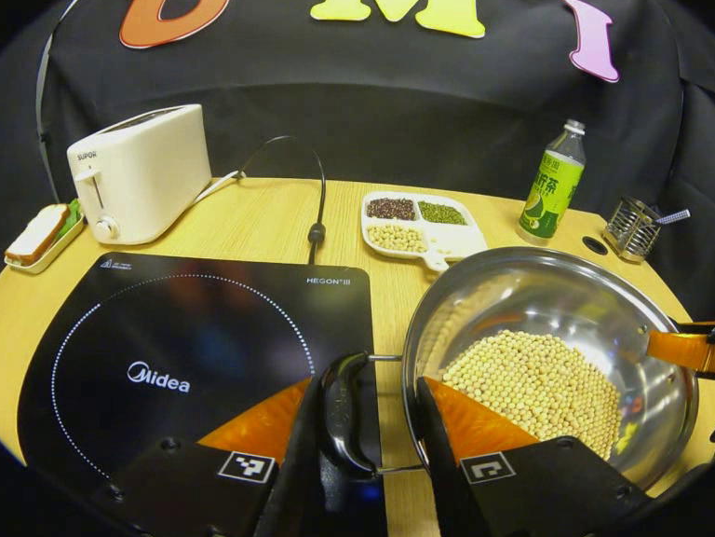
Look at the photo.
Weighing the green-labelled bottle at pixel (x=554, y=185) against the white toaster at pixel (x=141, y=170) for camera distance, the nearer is the white toaster.
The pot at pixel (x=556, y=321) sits 220 mm from the camera.
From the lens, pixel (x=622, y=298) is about 188 mm away.
